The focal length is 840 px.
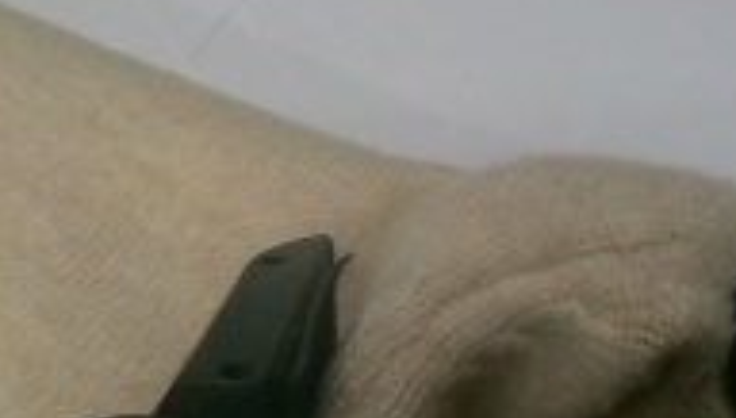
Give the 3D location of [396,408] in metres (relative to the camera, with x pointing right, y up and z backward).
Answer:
(0.003, -0.020, -0.082)

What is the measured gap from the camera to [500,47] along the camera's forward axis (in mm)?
148

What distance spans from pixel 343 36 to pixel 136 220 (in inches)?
2.01

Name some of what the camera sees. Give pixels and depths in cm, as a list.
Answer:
- sweater [51,251]: 14.5 cm

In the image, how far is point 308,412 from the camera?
0.082m

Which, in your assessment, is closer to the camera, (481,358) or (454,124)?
(481,358)

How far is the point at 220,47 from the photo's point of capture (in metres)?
0.167

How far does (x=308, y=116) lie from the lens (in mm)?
147

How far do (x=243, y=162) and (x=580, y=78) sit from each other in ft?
0.188

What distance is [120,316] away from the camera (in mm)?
133

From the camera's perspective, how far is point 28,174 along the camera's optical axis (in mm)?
158

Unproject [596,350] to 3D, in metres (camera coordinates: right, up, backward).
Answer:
(0.023, -0.014, -0.083)

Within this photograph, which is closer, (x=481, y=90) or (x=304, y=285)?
(x=304, y=285)

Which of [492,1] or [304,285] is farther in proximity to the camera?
[492,1]

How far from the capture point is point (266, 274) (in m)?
0.097

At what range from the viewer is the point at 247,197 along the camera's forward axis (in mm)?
134

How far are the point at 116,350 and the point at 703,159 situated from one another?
0.311ft

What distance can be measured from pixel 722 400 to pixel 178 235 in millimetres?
87
